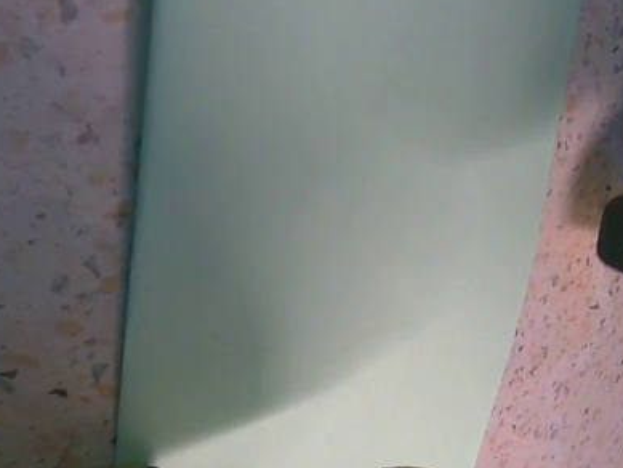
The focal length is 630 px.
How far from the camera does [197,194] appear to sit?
8.3 cm

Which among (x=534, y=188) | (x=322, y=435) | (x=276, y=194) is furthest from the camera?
(x=534, y=188)

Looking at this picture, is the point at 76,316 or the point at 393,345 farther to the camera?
the point at 393,345

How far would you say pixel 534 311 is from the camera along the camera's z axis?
0.501ft

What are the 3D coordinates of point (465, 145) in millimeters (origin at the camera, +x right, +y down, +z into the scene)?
(28, -16, 118)

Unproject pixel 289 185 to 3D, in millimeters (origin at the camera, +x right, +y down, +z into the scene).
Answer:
(-3, -7, 93)

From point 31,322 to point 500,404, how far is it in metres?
0.118

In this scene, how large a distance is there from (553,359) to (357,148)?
0.322ft

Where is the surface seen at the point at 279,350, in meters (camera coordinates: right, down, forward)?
(-0.005, 0.019, 0.100)

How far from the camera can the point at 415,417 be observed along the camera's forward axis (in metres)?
0.131

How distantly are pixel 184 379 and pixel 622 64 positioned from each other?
4.79 inches

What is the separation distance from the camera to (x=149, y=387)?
0.085 meters

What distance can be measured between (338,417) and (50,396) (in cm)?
5.6

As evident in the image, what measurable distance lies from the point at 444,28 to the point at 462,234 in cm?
3.9

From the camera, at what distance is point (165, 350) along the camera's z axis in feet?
0.280

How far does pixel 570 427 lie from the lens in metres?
0.187

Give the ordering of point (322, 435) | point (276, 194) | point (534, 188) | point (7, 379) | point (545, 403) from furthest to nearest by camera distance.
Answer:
point (545, 403)
point (534, 188)
point (322, 435)
point (276, 194)
point (7, 379)

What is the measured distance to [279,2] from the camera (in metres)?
0.084

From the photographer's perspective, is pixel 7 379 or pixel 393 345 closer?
pixel 7 379

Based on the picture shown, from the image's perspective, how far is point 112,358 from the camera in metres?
0.080

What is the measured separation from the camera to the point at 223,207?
0.086 meters

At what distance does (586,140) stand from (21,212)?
12.5 cm
